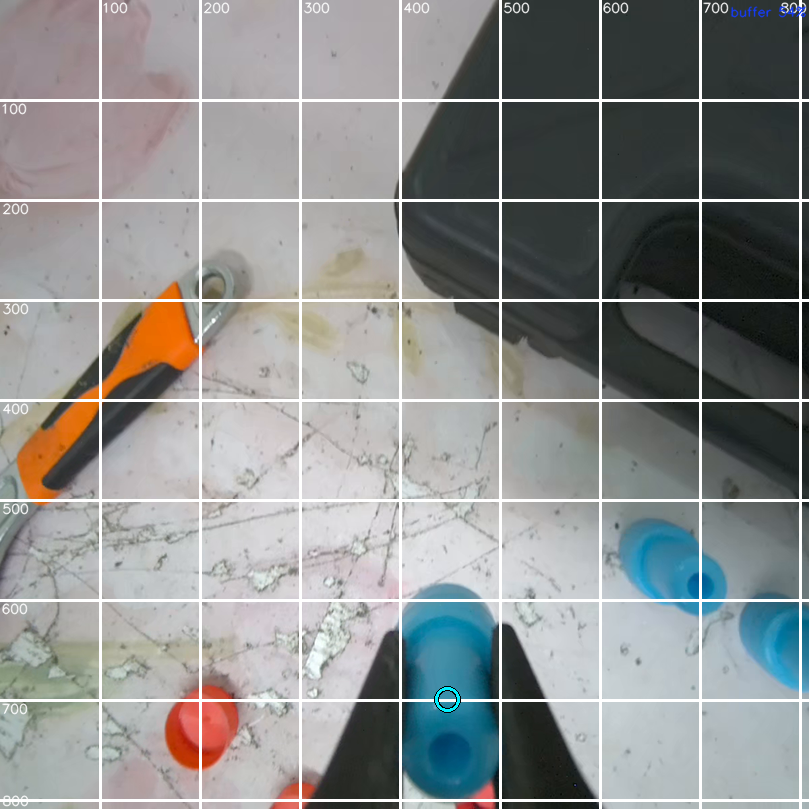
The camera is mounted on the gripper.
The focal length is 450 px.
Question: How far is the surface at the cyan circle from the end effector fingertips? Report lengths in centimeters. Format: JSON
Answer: {"estimate_cm": 1.7}

